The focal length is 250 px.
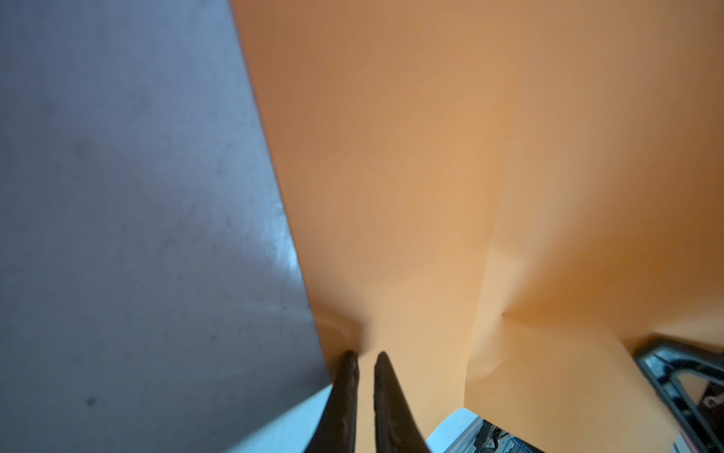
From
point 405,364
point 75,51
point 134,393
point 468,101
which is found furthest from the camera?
point 405,364

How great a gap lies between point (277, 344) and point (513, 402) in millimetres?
174

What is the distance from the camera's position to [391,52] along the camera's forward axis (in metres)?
0.06

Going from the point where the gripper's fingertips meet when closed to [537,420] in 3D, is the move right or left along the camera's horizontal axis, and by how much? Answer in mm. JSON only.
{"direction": "right", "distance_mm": 108}

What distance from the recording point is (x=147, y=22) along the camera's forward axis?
3.5 cm

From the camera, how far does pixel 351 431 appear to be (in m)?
0.07

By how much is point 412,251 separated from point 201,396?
75 mm

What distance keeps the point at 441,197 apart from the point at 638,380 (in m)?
0.13

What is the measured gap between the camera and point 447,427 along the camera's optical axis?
0.768ft

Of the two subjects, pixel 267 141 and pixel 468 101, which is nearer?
pixel 267 141

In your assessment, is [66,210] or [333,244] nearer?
[66,210]

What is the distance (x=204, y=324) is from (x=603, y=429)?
0.20 m

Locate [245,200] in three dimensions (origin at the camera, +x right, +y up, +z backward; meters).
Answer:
(-0.024, 0.004, -0.052)

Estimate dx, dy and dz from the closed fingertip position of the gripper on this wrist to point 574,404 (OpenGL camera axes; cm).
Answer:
(11.6, -4.3, -4.3)

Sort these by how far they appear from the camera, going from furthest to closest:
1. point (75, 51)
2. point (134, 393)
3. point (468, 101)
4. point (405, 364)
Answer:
point (405, 364), point (468, 101), point (134, 393), point (75, 51)

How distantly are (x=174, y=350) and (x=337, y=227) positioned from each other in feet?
0.15

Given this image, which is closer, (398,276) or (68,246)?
(68,246)

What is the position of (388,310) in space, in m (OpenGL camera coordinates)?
(0.011, -0.034, -0.103)

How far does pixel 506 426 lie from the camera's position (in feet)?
0.57

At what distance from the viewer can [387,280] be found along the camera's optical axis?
0.10 m

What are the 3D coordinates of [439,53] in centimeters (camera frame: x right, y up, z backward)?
(2.0, 4.2, -6.7)

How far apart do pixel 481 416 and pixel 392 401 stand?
0.17 metres

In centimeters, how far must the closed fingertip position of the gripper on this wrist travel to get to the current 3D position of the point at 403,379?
4.9

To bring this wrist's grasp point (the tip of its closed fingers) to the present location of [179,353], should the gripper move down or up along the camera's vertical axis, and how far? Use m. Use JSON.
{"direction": "up", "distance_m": 0.023}

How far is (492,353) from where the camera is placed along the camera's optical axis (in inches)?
6.53

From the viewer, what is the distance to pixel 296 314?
0.238 feet

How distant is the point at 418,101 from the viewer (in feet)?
0.23
